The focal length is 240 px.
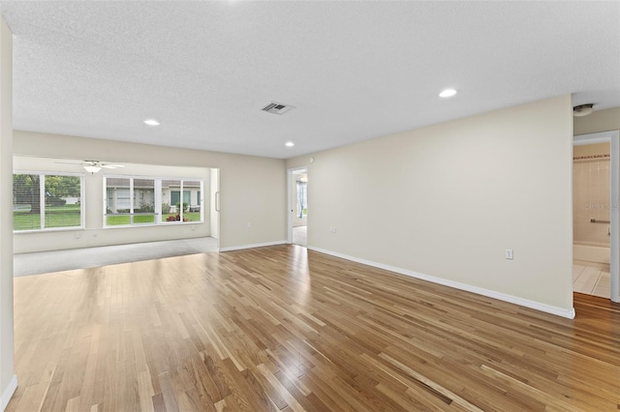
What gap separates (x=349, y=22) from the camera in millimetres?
1562

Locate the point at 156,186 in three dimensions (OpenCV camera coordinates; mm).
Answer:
(-5002, -647, 7898)

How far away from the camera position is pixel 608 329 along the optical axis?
2391mm

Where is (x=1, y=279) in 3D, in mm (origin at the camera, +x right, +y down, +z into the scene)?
(-1915, 454, 1505)

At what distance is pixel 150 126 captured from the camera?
3791mm

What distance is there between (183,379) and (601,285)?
18.0 ft

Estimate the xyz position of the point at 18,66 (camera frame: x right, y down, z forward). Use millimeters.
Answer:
(-2488, -1196, 2072)

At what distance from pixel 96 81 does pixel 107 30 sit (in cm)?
102

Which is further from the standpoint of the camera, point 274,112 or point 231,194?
point 231,194

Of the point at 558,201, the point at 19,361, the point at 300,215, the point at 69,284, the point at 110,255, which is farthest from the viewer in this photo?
the point at 300,215

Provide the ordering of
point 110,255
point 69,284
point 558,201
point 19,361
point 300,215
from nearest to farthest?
point 19,361
point 558,201
point 69,284
point 110,255
point 300,215

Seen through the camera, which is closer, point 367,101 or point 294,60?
point 294,60

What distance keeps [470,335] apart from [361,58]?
2689mm

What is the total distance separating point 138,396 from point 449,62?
3.39 meters

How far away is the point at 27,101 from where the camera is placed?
9.14ft

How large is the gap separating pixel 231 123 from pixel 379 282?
3.35 metres

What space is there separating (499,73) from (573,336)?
254cm

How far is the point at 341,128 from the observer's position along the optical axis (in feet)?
13.0

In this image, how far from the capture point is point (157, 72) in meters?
2.18

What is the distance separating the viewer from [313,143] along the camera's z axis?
5.05 m

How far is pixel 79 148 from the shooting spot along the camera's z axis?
4.39 meters

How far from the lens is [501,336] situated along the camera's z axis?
2287mm
